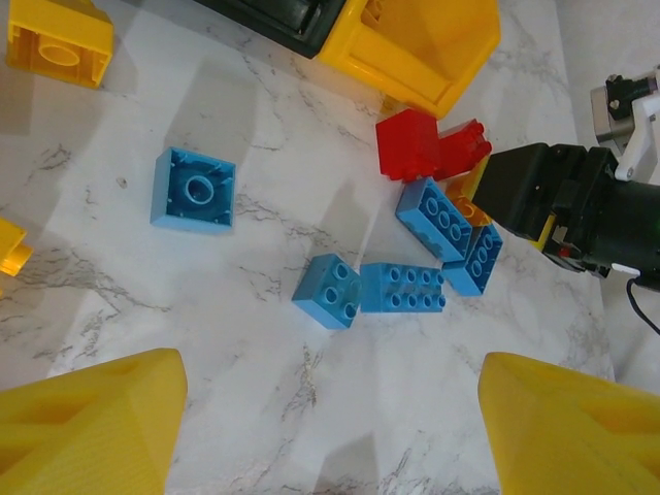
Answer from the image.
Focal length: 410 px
(1) Would a hand coming straight in from the right edge of the frame pass the small yellow lego at pixel <60, 38>'s horizontal position before reaching the small blue brick at pixel <328, 291>'s?
Solution: no
(2) Would the small yellow lego at pixel <60, 38> mostly fit inside a crop of the image's right half?
Solution: no
(3) A helper must lay a rope straight from the camera to one object. Which requires the longest rope, the small blue brick at pixel <328, 291> or the small yellow lego at pixel <60, 38>?
Solution: the small blue brick
